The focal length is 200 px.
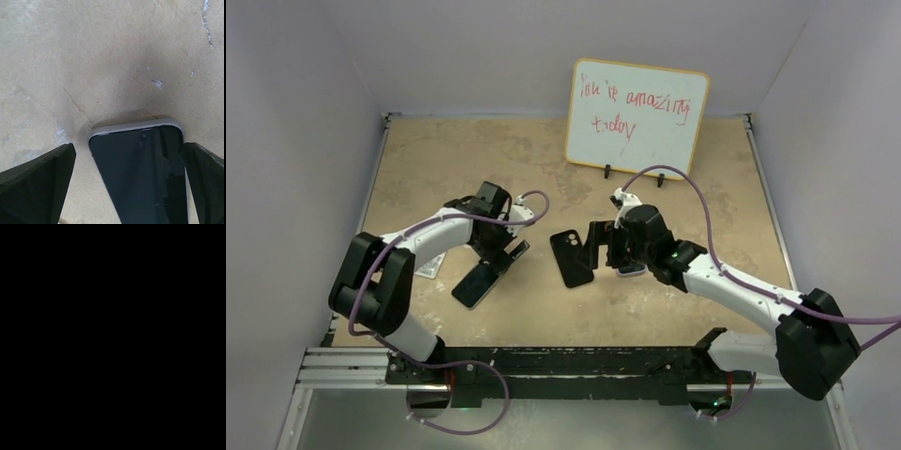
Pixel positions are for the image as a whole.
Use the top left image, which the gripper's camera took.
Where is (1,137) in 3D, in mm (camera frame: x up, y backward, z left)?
(-20, -171, 86)

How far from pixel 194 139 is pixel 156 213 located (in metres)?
0.09

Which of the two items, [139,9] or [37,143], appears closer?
[139,9]

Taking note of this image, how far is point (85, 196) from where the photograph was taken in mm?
201

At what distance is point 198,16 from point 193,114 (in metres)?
0.07

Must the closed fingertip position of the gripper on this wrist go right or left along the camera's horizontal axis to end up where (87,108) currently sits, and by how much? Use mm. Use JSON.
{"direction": "left", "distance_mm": 31}

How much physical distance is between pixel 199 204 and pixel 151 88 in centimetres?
7.7

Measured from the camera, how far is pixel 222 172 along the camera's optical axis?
82 millimetres

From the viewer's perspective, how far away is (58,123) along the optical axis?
157mm

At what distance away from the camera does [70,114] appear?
151 millimetres

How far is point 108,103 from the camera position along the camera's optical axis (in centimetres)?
14.3

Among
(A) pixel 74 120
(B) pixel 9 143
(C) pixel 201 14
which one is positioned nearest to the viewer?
(C) pixel 201 14

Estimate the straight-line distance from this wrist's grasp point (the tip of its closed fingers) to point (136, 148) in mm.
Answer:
5

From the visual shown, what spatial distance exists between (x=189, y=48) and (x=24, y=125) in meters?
0.13

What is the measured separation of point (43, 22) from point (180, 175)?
14.6 centimetres

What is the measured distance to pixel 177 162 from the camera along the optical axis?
15.3cm

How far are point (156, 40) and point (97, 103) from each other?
0.06 metres

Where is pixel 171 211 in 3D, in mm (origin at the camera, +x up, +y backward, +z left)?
(-95, -184, -57)

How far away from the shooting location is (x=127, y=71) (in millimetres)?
128

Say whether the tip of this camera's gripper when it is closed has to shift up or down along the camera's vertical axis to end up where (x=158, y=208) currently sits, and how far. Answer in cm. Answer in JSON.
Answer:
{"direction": "down", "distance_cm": 6.5}

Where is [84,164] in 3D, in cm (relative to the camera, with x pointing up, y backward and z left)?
(-4.5, -17.7, 2.3)

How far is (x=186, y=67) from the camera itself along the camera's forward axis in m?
0.12

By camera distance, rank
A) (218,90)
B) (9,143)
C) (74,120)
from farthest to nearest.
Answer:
1. (9,143)
2. (74,120)
3. (218,90)

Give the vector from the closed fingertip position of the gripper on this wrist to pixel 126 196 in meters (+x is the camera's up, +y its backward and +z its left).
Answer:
(-0.049, -0.031, 0.000)

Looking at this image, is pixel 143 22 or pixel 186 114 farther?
pixel 186 114

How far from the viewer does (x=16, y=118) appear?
15.9cm

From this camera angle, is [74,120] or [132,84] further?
[74,120]
